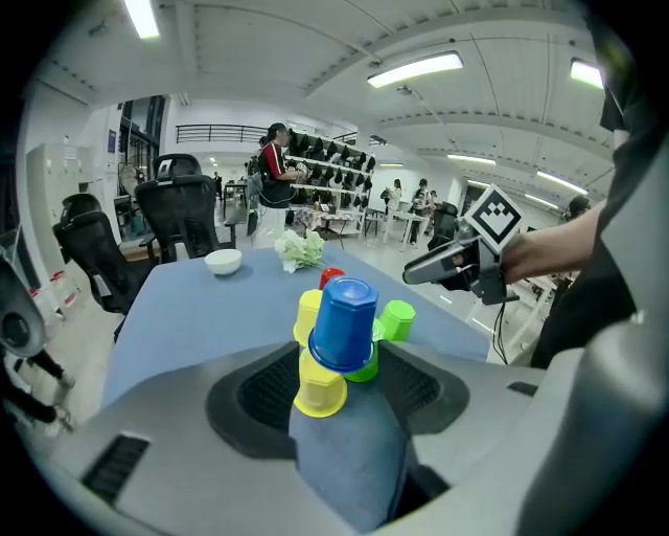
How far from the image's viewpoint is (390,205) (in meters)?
3.54

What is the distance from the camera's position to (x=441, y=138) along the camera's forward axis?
2807 millimetres

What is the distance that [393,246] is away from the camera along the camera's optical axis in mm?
3381

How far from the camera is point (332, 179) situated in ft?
8.88

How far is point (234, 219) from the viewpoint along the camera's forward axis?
1100 mm

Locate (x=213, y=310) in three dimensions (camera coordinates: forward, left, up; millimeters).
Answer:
(270, 258, -91)

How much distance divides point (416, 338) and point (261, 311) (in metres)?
0.32

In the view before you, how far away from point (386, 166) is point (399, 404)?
5797 millimetres

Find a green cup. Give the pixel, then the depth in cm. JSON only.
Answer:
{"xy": [371, 366], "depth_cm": 19.8}

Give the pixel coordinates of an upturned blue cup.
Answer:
[343,321]

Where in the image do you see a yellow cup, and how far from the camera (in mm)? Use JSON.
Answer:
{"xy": [321, 384], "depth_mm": 130}

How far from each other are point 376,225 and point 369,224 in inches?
7.69

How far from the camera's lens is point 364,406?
6.54 inches

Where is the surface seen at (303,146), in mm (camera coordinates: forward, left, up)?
(2099, 548, 1895)

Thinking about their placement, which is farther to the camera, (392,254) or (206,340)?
(392,254)

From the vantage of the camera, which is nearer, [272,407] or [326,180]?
[272,407]

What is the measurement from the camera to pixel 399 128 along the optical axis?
2861mm

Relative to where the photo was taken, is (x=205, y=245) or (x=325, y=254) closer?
(x=325, y=254)

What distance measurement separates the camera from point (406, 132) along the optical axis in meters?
3.01

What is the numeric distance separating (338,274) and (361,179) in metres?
3.28
